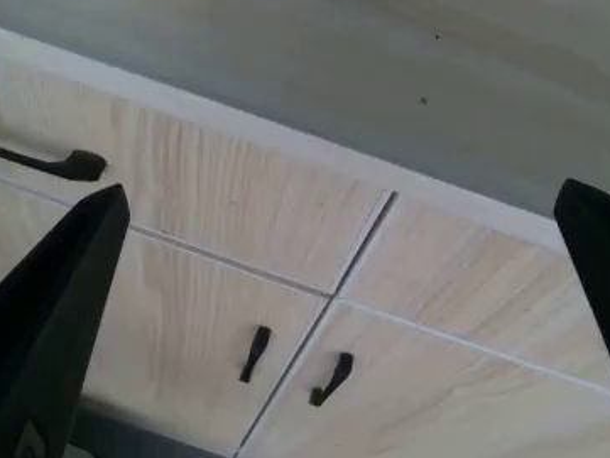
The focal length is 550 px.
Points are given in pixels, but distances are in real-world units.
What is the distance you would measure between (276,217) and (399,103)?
3.75 inches

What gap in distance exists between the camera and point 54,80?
267 millimetres

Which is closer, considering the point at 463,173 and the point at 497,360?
the point at 463,173

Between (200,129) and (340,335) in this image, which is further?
(340,335)

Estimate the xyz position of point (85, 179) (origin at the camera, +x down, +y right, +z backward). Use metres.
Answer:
(-0.029, -0.131, -0.327)

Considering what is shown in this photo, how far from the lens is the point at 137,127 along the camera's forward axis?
284 mm

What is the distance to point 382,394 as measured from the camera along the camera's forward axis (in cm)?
56.2

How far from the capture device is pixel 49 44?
0.26 metres

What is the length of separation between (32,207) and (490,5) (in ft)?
1.11

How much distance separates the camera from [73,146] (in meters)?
0.31

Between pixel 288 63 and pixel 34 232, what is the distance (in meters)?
0.26

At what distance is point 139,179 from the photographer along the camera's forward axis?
325mm

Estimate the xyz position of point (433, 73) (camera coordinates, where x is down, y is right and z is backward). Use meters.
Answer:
(-0.087, 0.072, -0.312)

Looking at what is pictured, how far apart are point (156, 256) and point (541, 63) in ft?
0.95

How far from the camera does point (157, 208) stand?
34.8cm

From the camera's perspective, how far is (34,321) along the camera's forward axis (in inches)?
3.27

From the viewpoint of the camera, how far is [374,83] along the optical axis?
0.30 m

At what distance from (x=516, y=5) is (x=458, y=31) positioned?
0.06m

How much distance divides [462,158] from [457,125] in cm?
2.2

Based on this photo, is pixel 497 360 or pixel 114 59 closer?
pixel 114 59

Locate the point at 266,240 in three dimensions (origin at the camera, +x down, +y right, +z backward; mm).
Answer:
(8, -25, -351)
